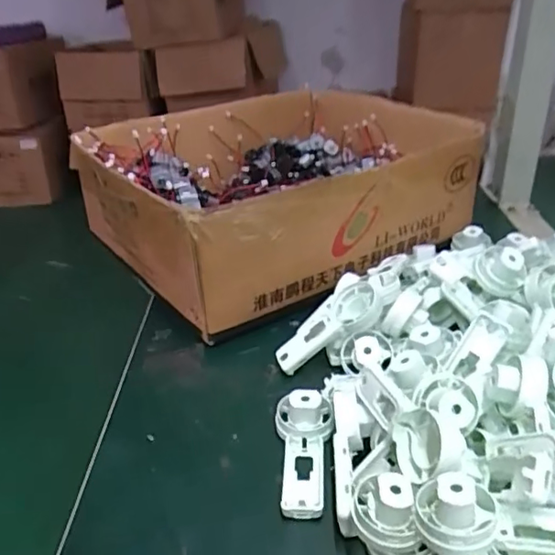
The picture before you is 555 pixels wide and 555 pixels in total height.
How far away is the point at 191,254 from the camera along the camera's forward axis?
17.82 inches

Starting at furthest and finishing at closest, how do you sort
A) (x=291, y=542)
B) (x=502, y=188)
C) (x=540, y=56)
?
(x=502, y=188)
(x=540, y=56)
(x=291, y=542)

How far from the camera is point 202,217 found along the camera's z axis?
0.435 metres

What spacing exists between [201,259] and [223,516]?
0.627 ft

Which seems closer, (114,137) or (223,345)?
(223,345)

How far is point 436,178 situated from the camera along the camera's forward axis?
0.575 metres

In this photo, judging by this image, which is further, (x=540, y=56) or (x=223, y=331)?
(x=540, y=56)

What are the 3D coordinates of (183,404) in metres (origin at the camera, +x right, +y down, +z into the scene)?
(-0.070, 0.094, 0.429)

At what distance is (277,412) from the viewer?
1.351 ft

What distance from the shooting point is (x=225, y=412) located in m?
0.421

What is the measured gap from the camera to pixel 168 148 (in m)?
0.692

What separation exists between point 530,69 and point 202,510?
0.600 meters

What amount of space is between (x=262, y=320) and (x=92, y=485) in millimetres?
205

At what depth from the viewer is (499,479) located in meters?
0.313

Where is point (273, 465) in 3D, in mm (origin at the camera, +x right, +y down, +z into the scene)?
(-3, 123, 380)

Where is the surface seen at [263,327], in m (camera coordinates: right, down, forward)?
(-0.013, 0.045, 0.518)

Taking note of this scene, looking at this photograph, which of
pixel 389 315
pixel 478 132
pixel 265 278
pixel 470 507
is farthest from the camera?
pixel 478 132

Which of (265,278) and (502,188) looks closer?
(265,278)

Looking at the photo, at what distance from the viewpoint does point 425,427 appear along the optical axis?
327 millimetres

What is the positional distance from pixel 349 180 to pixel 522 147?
32.6 centimetres

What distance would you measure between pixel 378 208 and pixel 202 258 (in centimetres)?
18.5

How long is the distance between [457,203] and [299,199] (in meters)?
0.222

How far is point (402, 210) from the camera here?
567mm
